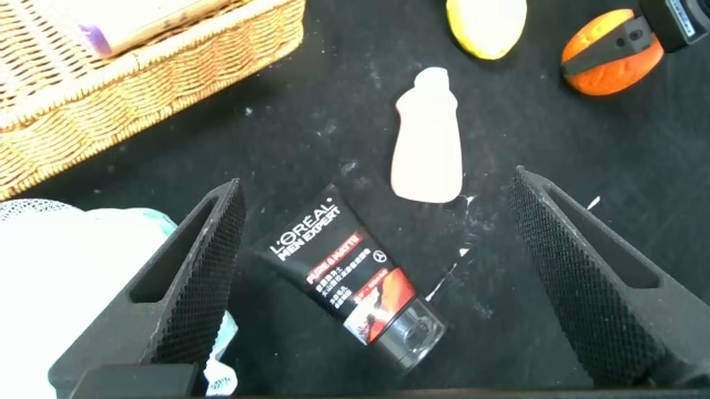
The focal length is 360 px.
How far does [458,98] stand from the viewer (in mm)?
328

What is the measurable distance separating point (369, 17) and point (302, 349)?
0.951 ft

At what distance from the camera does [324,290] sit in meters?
0.224

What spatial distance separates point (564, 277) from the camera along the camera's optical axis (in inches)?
3.59

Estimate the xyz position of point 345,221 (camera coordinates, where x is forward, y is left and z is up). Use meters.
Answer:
(0.252, 0.002, -0.016)

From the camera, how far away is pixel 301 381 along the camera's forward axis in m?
0.229

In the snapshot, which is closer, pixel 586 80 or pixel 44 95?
pixel 44 95

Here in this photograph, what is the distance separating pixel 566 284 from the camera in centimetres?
9.1

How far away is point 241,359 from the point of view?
0.739ft

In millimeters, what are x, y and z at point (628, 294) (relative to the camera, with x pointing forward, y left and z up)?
(73, -58, -20)

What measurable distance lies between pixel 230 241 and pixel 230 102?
19.7 centimetres

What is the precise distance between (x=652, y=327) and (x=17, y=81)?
0.342 meters

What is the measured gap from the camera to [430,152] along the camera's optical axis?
0.271m

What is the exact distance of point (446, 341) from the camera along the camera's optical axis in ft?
0.846

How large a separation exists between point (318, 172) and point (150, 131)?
0.407ft

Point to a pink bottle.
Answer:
[429,155]

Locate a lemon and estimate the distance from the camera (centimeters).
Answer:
(486, 22), 31.1 centimeters

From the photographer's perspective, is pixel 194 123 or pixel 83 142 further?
pixel 194 123

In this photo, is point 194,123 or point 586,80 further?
point 586,80
